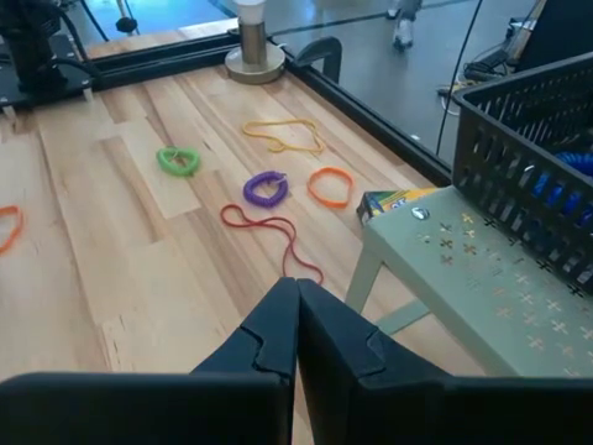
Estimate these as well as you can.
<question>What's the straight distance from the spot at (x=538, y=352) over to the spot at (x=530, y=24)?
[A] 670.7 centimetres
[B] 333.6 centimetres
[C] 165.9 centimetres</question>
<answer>B</answer>
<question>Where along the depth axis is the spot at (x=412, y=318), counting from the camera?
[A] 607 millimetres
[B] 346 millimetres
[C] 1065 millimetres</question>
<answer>B</answer>
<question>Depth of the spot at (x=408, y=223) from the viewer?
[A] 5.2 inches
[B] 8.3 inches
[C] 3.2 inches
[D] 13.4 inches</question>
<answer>B</answer>
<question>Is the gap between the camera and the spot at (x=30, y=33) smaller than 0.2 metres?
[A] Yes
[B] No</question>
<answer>B</answer>
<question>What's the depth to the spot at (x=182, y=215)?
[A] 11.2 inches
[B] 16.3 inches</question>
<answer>B</answer>
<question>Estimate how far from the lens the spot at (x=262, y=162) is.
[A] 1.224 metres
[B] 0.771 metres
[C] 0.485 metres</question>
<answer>C</answer>
